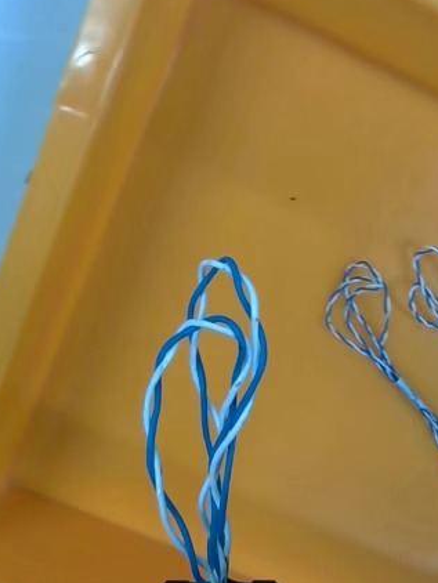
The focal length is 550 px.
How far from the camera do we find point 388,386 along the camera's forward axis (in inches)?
10.72

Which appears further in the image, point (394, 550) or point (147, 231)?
point (394, 550)

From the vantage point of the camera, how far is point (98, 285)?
0.268 meters

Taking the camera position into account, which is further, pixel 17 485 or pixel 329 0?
pixel 17 485

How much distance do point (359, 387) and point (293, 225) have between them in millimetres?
88

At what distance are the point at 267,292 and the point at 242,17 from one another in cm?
12.2

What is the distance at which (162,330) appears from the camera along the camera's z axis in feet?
0.892

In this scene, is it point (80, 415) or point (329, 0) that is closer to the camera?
point (329, 0)

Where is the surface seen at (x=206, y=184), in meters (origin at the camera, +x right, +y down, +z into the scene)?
(-0.006, -0.049, 0.257)

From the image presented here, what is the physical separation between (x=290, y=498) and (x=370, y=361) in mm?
87

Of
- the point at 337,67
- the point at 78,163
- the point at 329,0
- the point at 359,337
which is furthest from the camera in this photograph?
the point at 359,337

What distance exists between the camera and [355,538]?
29.1 cm

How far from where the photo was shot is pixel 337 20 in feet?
0.746

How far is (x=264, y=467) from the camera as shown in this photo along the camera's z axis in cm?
28.4

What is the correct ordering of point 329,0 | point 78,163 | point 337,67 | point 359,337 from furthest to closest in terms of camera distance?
point 359,337, point 337,67, point 329,0, point 78,163

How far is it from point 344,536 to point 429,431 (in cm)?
7.5

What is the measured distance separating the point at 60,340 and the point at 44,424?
0.048 meters

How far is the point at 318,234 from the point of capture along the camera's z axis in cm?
25.9

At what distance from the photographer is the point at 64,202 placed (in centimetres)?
19.7

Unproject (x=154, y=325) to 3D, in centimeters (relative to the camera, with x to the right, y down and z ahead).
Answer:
(-3.2, 1.7, 27.1)

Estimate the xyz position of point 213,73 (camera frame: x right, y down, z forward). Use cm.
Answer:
(-0.2, -9.6, 24.8)

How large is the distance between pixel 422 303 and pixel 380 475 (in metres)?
0.095

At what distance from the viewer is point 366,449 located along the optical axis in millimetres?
280
